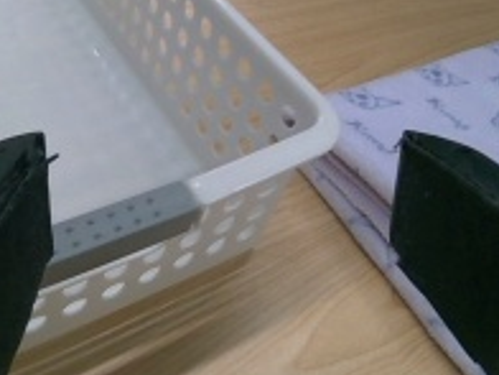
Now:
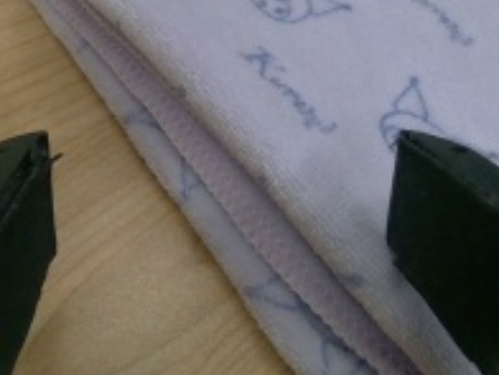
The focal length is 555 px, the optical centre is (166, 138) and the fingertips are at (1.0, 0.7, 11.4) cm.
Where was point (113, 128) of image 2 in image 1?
[338, 226]
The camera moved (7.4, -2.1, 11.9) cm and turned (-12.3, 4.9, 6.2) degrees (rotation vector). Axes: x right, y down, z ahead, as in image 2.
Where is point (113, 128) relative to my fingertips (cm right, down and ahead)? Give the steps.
In image 1: (338, 226)
Lens distortion: small
Corrected for the turn = (338, 226) rotated by (12.3, -4.9, -6.2) degrees = (288, 90)
Disparity in x = 288 - 113 = 175 px
Pixels from centre = 288 - 166 = 122 px
Depth = (focal length * move right - pixels from centre * move ahead) / disparity = (555 * 7.4 - 122 * 11.9) / 175 = (4107 - 1451.8) / 175 = 2655.2 / 175 = 15.2 cm
Right of the camera = (x - centre x) * depth / focal length = (113 - 166) * 15.2 / 555 = -1.5 cm
Down from the camera = (y - centre y) * depth / focal length = (128 - 138) * 15.2 / 555 = -0.3 cm
Offset = (right, down, depth) - fingertips = (-1.5, -0.3, 15.2) - (1.0, 0.7, 11.4) = (-2.5, -1.0, 3.8) cm
If I closed now, would that point be between the fingertips? no
